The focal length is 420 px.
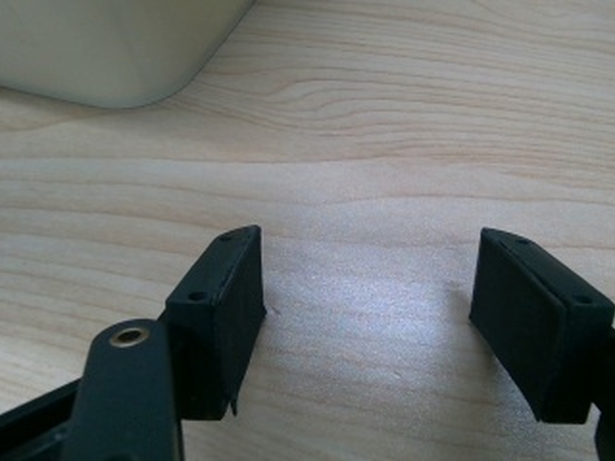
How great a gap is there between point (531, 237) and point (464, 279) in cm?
2.5

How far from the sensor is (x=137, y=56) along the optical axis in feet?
0.42

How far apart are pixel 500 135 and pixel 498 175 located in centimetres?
1.8

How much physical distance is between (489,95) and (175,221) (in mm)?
117

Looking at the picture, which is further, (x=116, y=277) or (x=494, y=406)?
(x=116, y=277)

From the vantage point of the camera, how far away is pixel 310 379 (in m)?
0.10

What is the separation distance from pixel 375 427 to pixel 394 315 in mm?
27

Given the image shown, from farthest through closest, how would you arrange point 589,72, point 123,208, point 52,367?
point 589,72 → point 123,208 → point 52,367

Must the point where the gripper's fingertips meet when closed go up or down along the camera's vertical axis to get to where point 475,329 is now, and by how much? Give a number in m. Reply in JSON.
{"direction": "down", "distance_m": 0.019}

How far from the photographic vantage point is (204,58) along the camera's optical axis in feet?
0.52

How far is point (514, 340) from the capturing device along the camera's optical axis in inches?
2.89

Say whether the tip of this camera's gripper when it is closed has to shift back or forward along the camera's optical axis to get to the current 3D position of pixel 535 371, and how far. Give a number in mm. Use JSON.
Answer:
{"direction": "back", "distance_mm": 45}

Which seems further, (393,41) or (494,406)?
(393,41)

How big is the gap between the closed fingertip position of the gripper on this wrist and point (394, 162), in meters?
0.04

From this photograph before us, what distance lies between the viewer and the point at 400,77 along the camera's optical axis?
0.15m

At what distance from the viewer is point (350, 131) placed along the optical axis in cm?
14.1

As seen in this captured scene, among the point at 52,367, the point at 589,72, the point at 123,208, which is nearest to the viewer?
the point at 52,367

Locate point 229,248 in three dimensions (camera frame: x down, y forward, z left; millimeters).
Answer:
(4, 83, 15)

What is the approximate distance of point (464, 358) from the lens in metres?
0.10

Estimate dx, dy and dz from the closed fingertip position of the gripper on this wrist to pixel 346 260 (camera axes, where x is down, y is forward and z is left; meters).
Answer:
(0.002, 0.005, 0.005)

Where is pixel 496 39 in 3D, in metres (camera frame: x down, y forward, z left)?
(-0.078, 0.165, -0.077)

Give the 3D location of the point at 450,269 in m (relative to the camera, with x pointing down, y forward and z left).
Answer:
(0.011, 0.113, -0.040)

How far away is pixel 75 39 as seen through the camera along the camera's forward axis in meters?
0.12

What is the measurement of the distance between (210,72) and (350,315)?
10.7 centimetres

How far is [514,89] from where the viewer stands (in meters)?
0.15
